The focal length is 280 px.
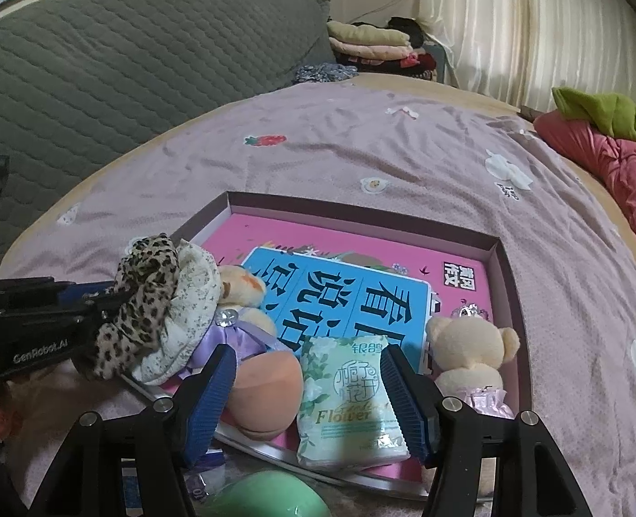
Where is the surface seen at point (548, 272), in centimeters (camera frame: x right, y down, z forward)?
(24.3, 1.0, 22.0)

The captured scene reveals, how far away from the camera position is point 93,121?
0.42 m

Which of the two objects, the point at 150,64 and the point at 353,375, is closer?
the point at 353,375

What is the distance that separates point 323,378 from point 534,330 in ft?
0.61

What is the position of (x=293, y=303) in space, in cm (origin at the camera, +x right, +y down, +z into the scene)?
(-1.9, 3.4, 21.3)

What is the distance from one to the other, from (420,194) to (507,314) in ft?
0.61

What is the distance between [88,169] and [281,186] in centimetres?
48.7

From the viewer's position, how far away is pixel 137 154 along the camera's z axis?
1.605 feet

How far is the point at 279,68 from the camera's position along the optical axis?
0.98 meters

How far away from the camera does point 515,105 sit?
171.7cm

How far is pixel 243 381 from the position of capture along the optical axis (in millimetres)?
122

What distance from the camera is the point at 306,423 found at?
11.9 centimetres

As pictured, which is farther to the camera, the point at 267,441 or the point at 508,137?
the point at 508,137

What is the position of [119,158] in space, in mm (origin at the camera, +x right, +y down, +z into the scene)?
(-454, -240, 497)

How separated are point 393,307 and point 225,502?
17.4cm

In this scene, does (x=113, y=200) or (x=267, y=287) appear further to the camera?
(x=113, y=200)

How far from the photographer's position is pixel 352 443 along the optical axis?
108 mm

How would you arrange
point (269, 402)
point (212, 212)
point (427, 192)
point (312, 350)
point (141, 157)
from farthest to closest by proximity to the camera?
1. point (141, 157)
2. point (427, 192)
3. point (212, 212)
4. point (312, 350)
5. point (269, 402)

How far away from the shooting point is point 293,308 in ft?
0.68

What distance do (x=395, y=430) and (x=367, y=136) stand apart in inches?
18.08

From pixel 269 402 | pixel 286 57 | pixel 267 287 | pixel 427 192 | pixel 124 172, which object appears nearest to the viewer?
pixel 269 402

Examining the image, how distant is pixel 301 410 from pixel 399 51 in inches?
71.52

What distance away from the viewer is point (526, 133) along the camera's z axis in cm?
49.0
